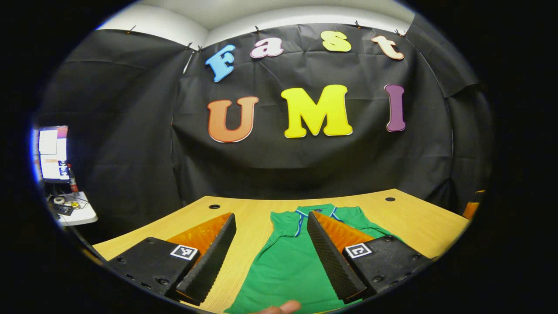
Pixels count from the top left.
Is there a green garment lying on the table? Yes, there is.
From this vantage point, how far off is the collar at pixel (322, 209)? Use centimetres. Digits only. 52.1
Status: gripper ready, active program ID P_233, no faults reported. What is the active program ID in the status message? P_233
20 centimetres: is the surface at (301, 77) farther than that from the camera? yes
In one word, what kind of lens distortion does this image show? Fisheye
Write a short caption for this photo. Gripper over a green garment on a table
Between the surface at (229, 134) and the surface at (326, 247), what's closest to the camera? surface at (326, 247)
